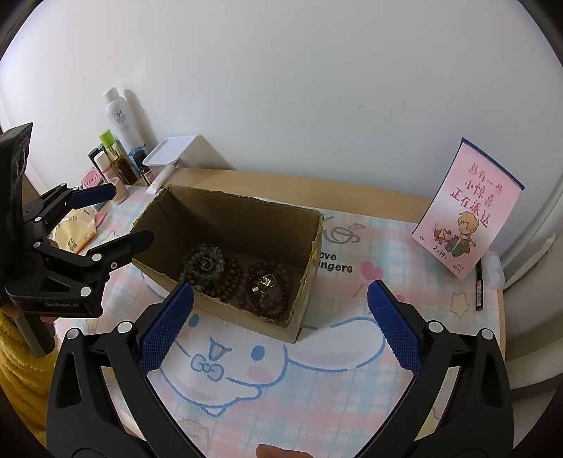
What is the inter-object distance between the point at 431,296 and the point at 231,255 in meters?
0.271

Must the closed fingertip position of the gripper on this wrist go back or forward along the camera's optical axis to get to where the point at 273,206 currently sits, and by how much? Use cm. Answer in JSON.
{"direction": "forward", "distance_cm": 5.8}

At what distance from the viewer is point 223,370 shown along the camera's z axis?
197mm

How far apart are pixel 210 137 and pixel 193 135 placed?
3.7 centimetres

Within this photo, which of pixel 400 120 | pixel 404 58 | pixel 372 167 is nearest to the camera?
pixel 404 58

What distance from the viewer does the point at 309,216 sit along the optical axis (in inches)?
7.07

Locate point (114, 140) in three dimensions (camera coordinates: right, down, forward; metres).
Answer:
(-0.398, -0.199, 0.379)

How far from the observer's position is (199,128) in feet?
1.220

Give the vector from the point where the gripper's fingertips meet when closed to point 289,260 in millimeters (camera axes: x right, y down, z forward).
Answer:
(9, 7, 122)

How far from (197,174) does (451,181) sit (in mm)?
444

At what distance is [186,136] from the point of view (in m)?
0.387

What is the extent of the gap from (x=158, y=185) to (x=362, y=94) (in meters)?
0.415

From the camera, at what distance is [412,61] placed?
18.4cm

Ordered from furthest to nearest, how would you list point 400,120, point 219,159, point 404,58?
point 219,159
point 400,120
point 404,58

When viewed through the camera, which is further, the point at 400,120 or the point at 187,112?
the point at 187,112

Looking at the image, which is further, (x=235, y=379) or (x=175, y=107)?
(x=175, y=107)

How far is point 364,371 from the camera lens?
0.182 metres

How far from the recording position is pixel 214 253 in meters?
0.267

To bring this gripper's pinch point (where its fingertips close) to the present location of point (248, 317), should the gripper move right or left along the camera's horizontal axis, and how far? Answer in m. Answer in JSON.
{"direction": "left", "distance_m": 0.023}

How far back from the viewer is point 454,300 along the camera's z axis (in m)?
0.208

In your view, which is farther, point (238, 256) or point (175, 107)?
point (175, 107)

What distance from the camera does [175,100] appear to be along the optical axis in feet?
1.079

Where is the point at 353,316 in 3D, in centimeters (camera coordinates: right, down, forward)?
(8.4, 10.8, 22.4)

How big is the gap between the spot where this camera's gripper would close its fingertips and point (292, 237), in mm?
87

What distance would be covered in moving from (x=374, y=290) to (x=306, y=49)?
0.961ft

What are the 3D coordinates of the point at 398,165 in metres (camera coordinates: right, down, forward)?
(0.196, -0.096, 0.314)

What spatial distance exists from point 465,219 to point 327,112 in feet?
0.796
